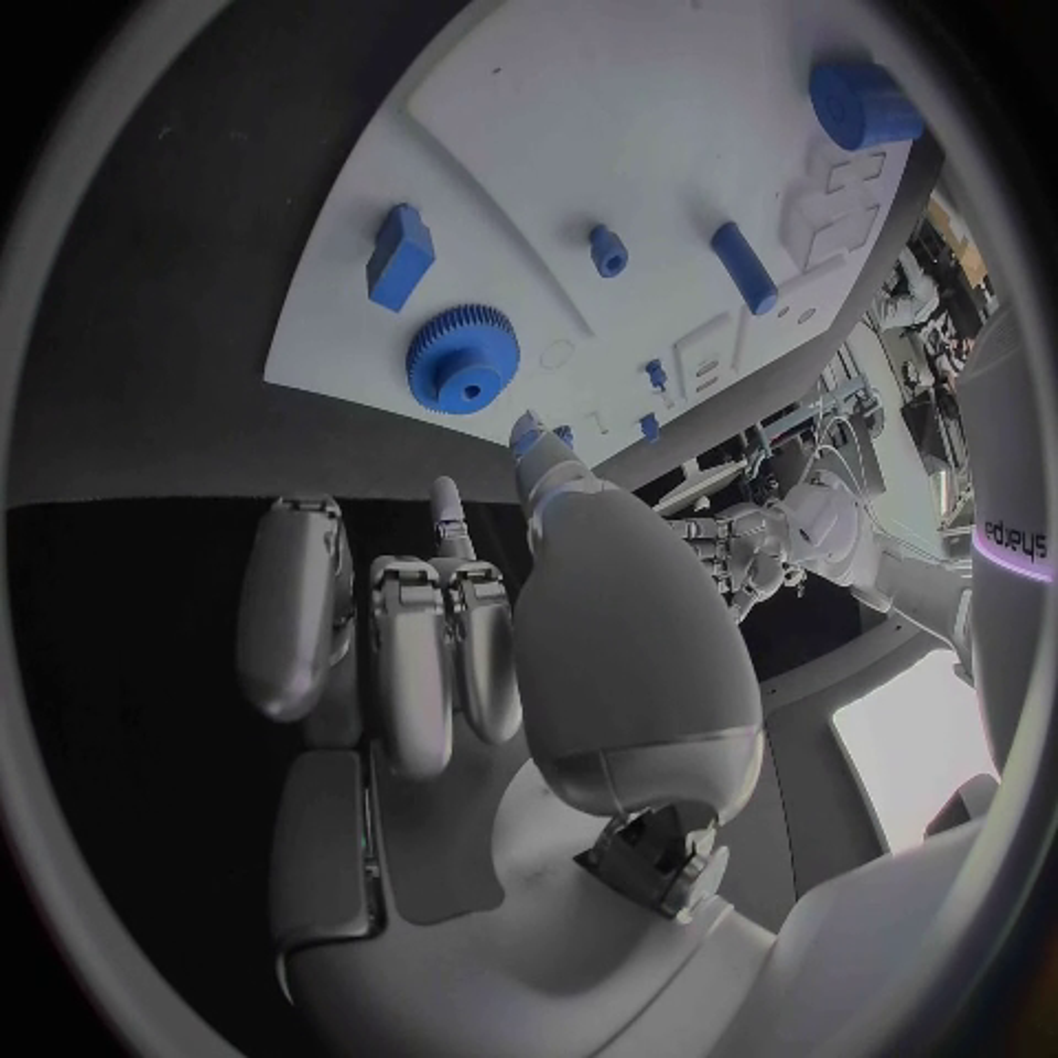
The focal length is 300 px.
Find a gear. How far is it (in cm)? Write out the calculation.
Position in the image: (463, 360)
Edges: (462, 305), (462, 415)
Size in pixels = 415 − 305 = 110 px
Actual size ≈ 4.8 cm
Distance = focal length × actual size / size in pixels = 300 × 4.8 / 110 = 13.1 cm
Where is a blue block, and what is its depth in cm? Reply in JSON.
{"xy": [400, 252], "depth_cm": 6.7}
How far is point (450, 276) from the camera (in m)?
0.104
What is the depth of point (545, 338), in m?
0.157
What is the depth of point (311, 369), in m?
0.113
